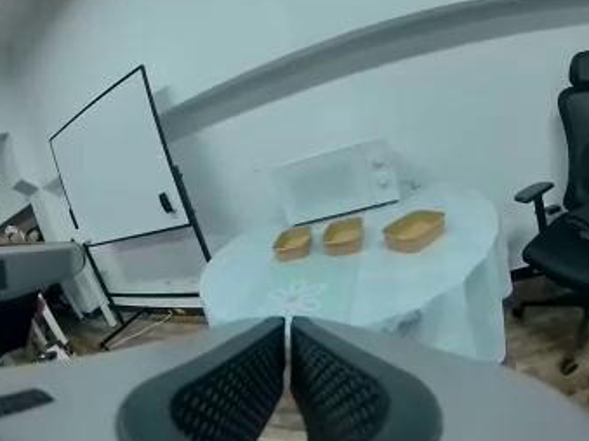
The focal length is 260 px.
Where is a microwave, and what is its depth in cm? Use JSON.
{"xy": [336, 183], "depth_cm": 96.9}
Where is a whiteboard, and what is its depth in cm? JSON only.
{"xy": [113, 164], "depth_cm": 141.3}
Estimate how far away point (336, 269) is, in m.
0.633
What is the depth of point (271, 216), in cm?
152.6
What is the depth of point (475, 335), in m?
0.472
